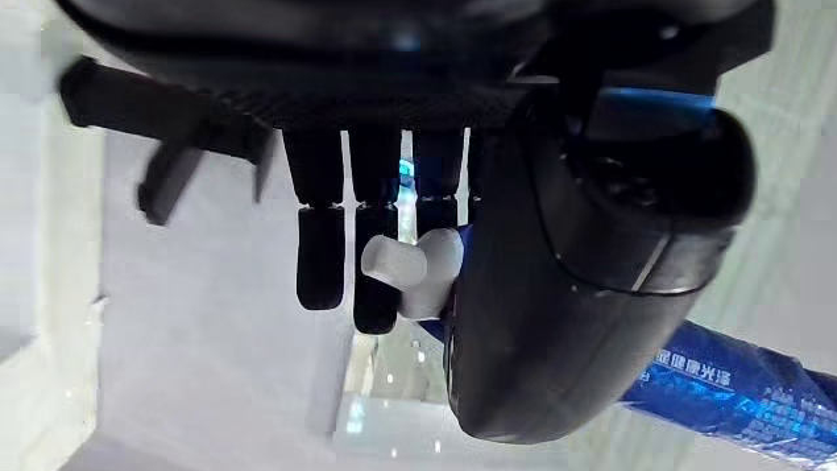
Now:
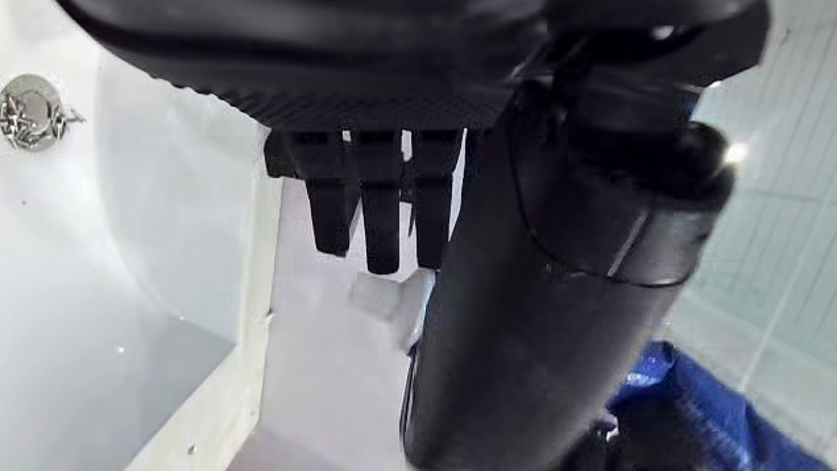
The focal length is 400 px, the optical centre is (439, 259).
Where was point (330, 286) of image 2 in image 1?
[181, 268]
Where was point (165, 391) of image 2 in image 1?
out of view
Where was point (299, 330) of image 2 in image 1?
[144, 320]
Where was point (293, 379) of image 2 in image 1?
[138, 379]
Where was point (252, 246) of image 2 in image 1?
[57, 213]
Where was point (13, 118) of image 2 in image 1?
out of view
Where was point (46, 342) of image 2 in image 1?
out of view
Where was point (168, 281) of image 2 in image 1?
out of view
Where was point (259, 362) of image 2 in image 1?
[86, 359]
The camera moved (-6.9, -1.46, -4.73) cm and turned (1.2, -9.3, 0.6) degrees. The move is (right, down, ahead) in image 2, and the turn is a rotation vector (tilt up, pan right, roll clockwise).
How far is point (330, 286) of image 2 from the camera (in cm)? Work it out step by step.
Match in image 1: (181, 268)
Lens distortion: small
Corrected for the turn = (181, 268) rotated by (-1.2, 9.3, -0.6) degrees = (265, 277)
Shift in x = 265 - 330 = -65 px
Pixels from centre = 265 - 439 = -174 px
Depth = (focal length * move right - pixels from centre * move ahead) / shift = (400 * (-6.9) - (-174) * (-4.73)) / (-65) = (-2760 - 823.02) / (-65) = -3583.02 / (-65) = 55.1 cm
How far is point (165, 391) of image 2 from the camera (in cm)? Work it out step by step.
Match in image 1: out of view, so can't triangulate
Depth ~ 36.2 cm
